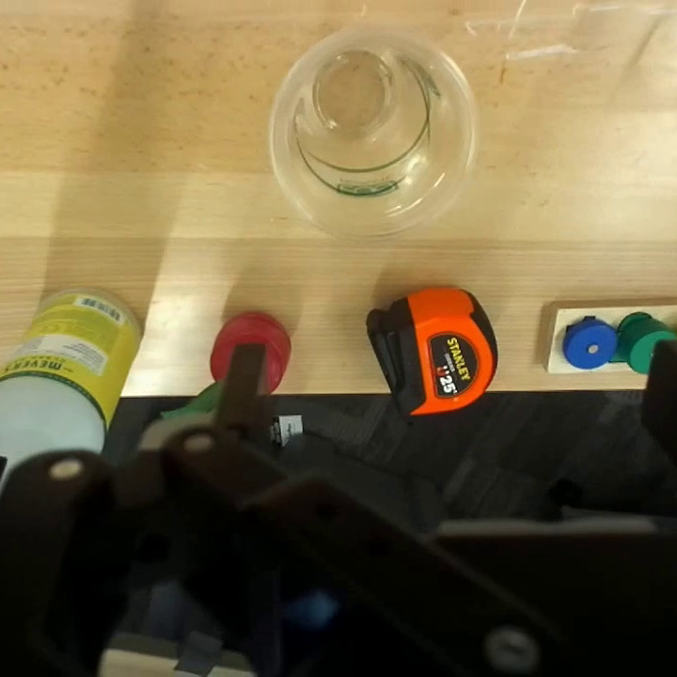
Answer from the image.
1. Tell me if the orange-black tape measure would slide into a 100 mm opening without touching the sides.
yes
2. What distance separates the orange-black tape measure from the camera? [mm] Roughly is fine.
439 mm
